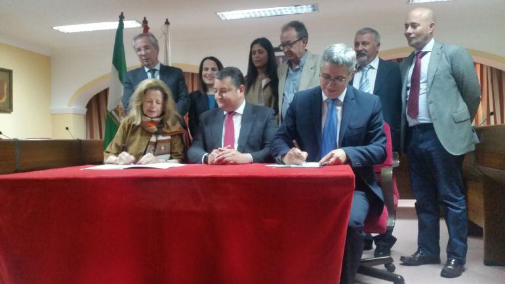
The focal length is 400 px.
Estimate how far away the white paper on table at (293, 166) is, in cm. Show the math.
Edges: (265, 165), (320, 165)
Real span ≈ 23.1 cm
Apparent span = 320 - 265 = 55 px
Depth = focal length · real span / apparent span = 400 · 23.1 / 55 = 168.0 cm
